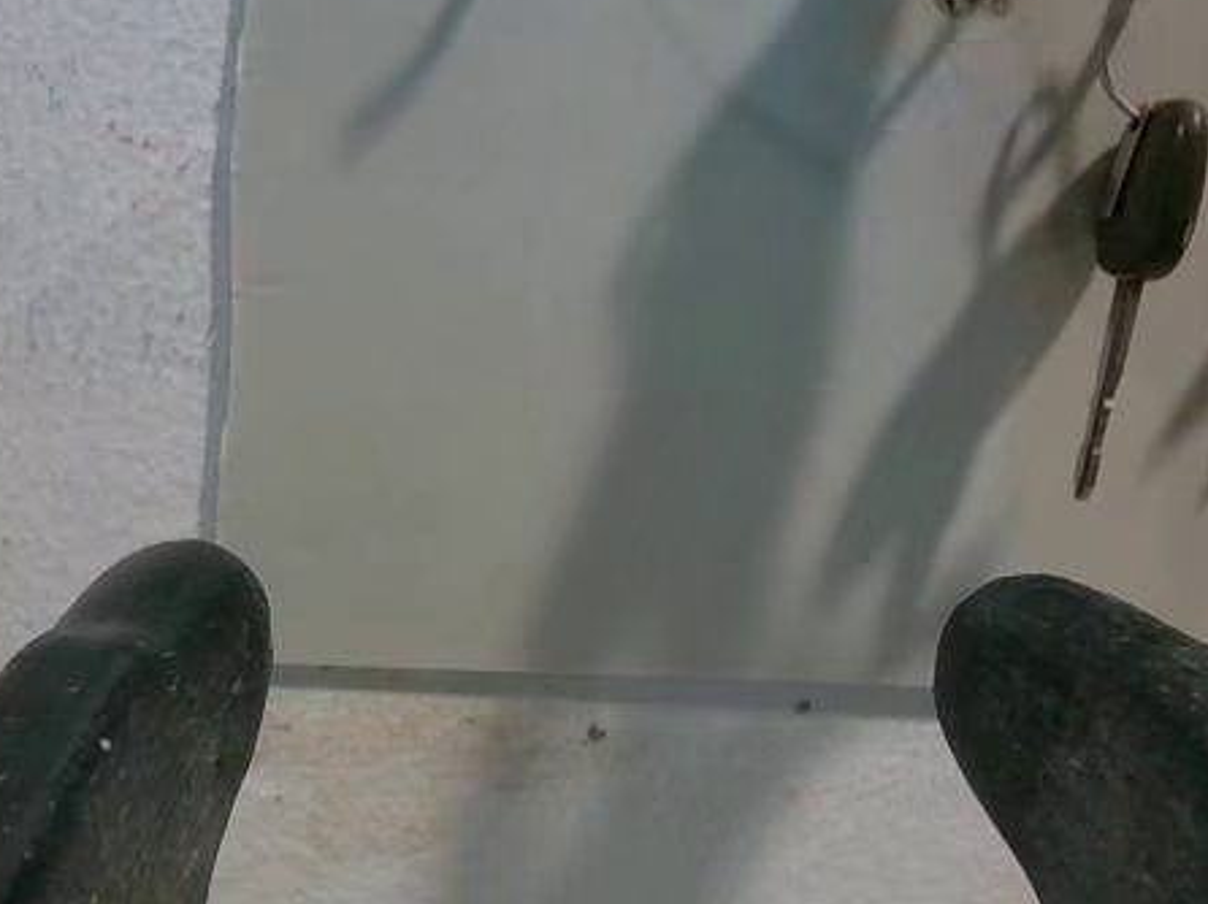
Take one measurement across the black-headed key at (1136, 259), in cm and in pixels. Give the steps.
Real span ≈ 9.0 cm
Edge pixels: (1076, 492), (1178, 102)
Span in pixels = √((1178 - 1076)² + (492 - 102)²) = 403 px
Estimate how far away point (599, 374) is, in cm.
23.2
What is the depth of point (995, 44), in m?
0.215
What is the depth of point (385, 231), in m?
0.213
